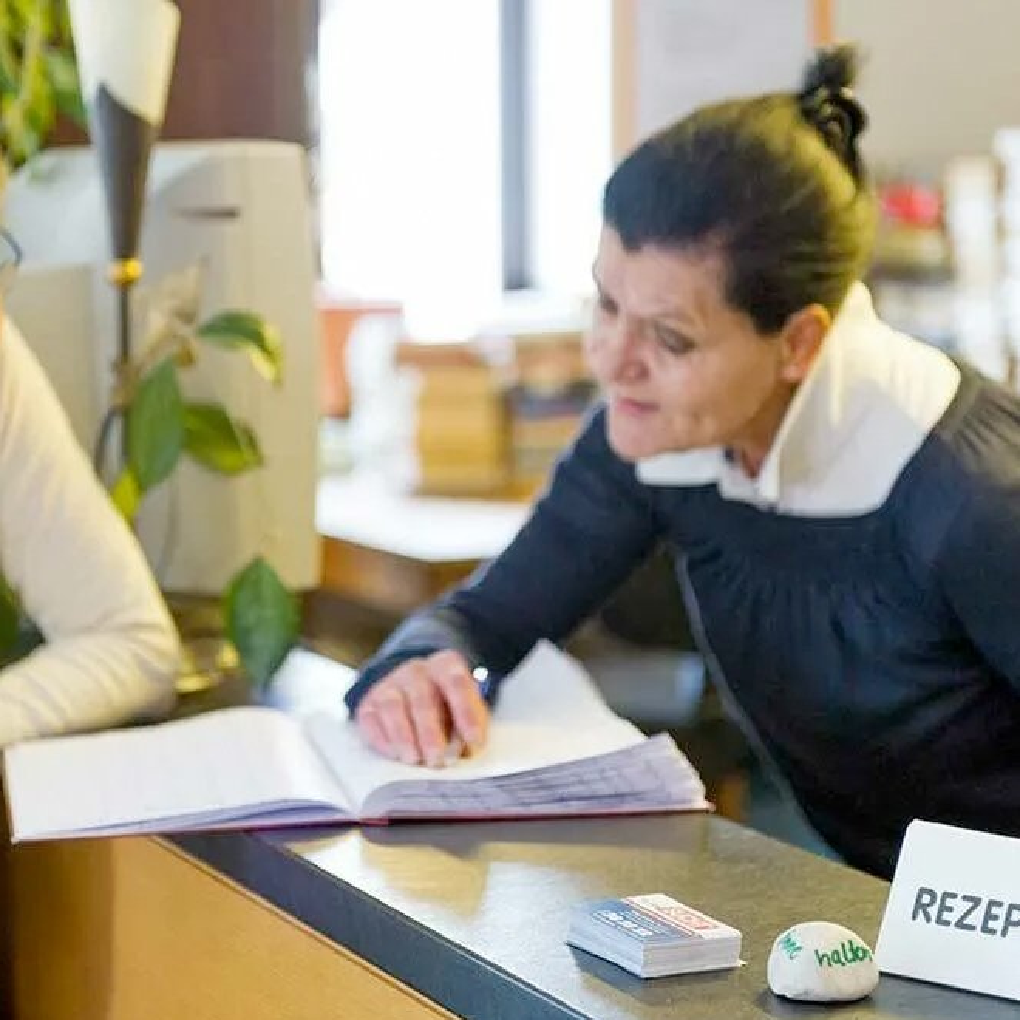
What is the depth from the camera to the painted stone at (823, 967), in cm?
146.1
